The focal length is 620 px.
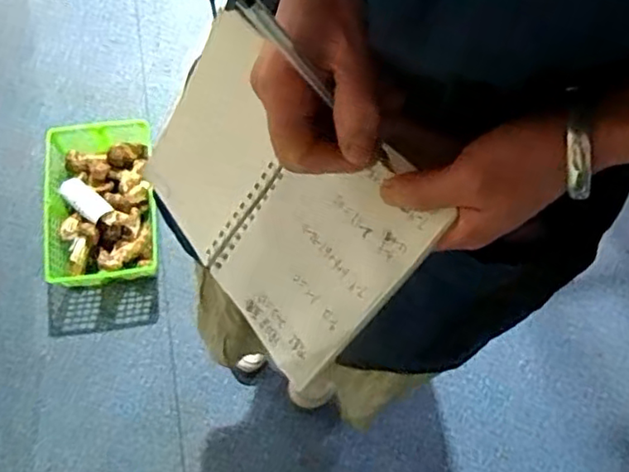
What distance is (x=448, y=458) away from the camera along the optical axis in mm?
1209

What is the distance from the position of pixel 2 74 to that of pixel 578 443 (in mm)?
1443

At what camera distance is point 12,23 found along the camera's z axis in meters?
1.42

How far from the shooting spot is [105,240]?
1.24 meters

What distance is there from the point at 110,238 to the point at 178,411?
0.36 meters

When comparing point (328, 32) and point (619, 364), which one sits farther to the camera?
point (619, 364)

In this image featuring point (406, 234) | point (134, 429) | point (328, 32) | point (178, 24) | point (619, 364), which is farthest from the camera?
point (178, 24)

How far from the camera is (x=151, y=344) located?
4.031 feet

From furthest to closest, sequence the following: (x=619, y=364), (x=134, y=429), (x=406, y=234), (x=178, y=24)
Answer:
(x=178, y=24), (x=619, y=364), (x=134, y=429), (x=406, y=234)

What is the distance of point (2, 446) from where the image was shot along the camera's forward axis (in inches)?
45.03

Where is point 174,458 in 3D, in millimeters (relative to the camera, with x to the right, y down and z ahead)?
(-260, 407, 1158)

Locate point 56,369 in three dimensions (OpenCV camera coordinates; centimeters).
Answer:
(-50.0, 25.6, 119.6)

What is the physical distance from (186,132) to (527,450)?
1.05 m

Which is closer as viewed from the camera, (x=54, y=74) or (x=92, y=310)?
(x=92, y=310)

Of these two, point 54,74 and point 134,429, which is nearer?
point 134,429

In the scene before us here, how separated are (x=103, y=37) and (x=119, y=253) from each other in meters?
0.57

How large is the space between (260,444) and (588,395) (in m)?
0.65

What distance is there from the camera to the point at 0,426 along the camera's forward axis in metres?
1.15

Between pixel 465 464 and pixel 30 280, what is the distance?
3.043 ft

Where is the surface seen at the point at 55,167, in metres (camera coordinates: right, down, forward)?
(-0.532, -0.141, 1.241)

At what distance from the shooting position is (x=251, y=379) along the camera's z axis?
122.0 centimetres

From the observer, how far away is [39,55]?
4.614 ft

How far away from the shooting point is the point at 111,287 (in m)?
1.25
